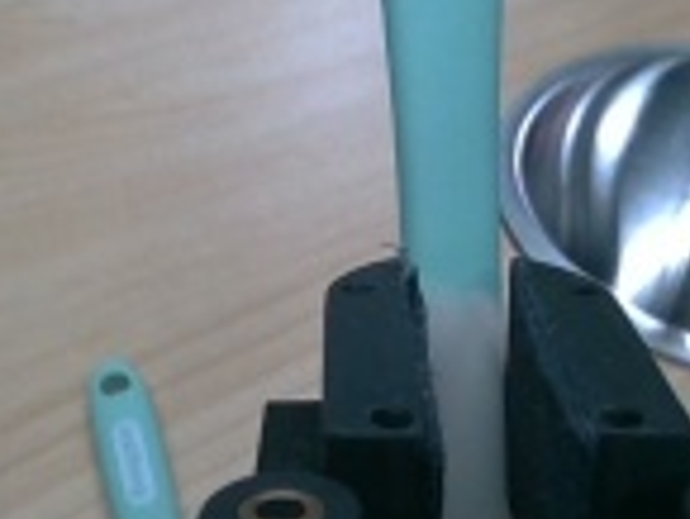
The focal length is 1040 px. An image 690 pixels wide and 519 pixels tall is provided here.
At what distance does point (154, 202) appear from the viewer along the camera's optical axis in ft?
1.02

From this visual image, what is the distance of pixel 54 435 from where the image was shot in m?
0.26

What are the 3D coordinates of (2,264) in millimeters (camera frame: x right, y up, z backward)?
(-97, -1, -293)

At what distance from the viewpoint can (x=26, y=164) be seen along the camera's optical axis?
1.058 feet

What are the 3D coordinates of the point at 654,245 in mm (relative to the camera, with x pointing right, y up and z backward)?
(89, 4, -295)

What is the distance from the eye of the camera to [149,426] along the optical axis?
0.25 metres

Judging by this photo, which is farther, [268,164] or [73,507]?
[268,164]

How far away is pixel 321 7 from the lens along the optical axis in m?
0.38

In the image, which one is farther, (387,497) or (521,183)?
(521,183)

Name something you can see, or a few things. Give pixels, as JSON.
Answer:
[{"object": "spatula", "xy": [440, 26]}]

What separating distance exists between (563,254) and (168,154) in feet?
0.41

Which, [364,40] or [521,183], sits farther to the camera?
[364,40]

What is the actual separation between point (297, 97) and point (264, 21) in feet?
0.15

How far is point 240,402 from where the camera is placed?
263 mm

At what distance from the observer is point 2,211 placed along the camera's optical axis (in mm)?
307

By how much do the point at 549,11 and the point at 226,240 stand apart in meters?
0.16

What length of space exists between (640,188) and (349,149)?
9.0 centimetres

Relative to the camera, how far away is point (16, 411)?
0.851 feet
